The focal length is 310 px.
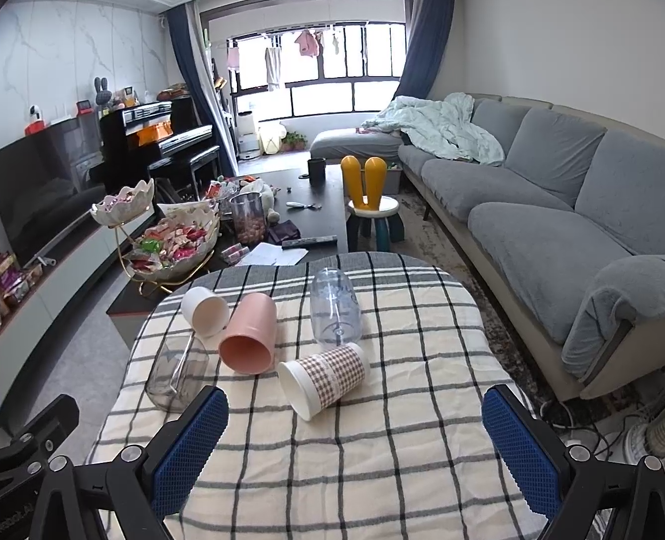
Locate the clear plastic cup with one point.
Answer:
(334, 307)

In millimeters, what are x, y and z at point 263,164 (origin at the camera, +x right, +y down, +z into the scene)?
(-929, -1413, 3877)

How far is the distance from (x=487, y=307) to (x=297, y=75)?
4.397m

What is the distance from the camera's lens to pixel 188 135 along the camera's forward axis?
8.052ft

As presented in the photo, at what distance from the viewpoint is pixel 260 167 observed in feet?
12.188

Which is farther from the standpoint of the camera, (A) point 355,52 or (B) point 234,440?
(A) point 355,52

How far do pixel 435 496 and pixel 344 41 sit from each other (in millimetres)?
4975

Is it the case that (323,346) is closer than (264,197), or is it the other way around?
(323,346)

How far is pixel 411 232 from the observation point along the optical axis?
1.801m

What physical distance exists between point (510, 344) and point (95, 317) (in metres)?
2.098

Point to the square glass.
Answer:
(176, 374)

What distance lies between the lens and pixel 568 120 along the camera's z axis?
1.164 meters

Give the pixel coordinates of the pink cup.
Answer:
[249,339]

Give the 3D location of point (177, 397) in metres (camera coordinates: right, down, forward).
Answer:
(-0.220, 0.171, 0.361)

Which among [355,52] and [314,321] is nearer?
[314,321]

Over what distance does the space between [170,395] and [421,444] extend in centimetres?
34.0

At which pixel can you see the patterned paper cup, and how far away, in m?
(323, 381), 0.315 m

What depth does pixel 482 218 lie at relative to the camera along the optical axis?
3.439 ft

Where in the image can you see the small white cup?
(205, 310)

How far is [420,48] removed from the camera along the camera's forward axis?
2.578 metres

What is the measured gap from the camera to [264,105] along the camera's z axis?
430.2 cm

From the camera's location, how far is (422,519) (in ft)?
0.708
